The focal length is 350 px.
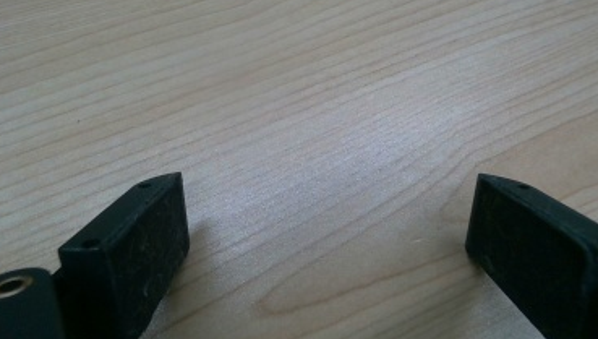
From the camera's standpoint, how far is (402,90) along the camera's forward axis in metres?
0.131

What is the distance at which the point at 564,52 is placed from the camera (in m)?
0.142

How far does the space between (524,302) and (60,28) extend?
18.4cm

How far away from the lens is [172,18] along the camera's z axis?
148 millimetres

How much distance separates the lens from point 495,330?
0.092 meters

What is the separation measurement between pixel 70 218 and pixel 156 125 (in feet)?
0.130

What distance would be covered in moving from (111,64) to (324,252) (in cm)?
10.8

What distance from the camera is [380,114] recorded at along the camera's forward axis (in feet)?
0.412

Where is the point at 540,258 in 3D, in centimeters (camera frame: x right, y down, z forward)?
(4.7, 1.7, 6.9)

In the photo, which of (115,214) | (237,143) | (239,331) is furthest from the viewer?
(237,143)

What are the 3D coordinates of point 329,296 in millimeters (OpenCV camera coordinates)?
(8, 35, 96)

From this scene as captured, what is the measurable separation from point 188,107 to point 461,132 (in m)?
0.096

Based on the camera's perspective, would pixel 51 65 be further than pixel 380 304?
Yes

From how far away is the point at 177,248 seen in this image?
8.4 cm

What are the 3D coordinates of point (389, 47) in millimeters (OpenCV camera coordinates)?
(36, -49, 142)

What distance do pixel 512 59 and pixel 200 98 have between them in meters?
0.122

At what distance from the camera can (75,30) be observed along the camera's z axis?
144 mm

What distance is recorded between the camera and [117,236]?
0.201 feet

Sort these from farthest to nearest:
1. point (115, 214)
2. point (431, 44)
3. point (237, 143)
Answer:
point (431, 44) > point (237, 143) > point (115, 214)

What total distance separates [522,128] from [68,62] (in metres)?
0.170

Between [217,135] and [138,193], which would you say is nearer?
[138,193]

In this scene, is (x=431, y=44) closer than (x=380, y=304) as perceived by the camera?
No

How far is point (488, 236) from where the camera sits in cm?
8.4
